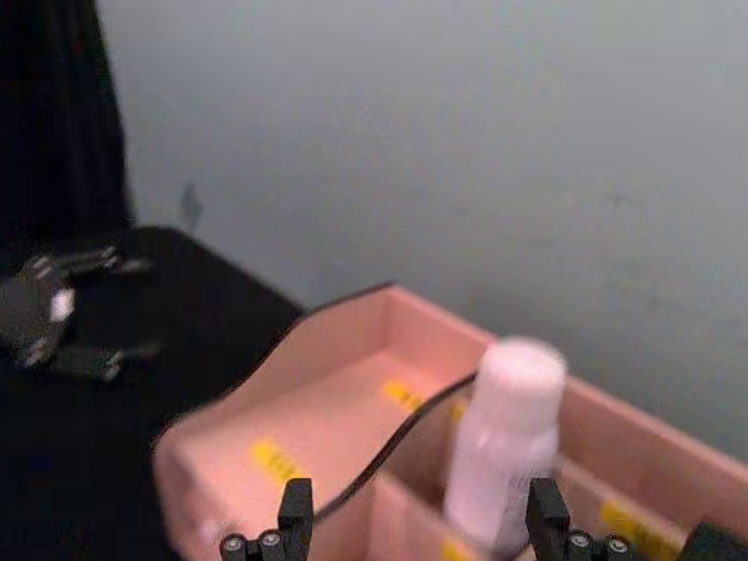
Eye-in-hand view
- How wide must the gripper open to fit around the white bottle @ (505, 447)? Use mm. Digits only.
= 43
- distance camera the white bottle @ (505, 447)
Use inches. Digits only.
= 8.7
